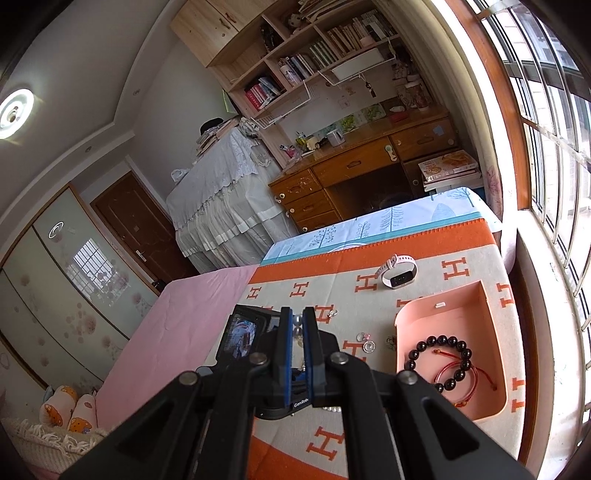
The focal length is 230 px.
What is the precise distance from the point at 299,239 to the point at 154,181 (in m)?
3.145

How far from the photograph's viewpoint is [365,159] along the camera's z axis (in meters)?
1.080

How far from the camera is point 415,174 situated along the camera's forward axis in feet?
3.268

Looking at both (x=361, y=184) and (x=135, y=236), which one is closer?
(x=361, y=184)

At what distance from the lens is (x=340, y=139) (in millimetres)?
1186

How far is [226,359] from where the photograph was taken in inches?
8.53

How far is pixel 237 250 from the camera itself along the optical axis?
6.139ft

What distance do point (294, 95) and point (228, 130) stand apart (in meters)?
0.553

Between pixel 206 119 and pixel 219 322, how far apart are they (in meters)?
1.863

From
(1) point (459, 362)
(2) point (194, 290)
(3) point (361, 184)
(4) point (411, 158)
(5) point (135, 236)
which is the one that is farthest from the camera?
(5) point (135, 236)

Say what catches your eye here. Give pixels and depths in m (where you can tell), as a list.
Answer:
- pink box (406,314): 0.281 m
- black bead bracelet (443,354)

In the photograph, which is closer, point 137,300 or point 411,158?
point 411,158

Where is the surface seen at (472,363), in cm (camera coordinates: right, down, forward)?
(22.0, 13.7, 19.3)

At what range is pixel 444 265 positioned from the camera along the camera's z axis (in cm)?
33.2

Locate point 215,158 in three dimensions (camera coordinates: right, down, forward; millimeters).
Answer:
(-649, -766, 1618)

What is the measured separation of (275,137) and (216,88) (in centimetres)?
77.8

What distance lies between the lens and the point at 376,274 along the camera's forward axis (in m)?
0.368

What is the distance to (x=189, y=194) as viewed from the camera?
1.986 m
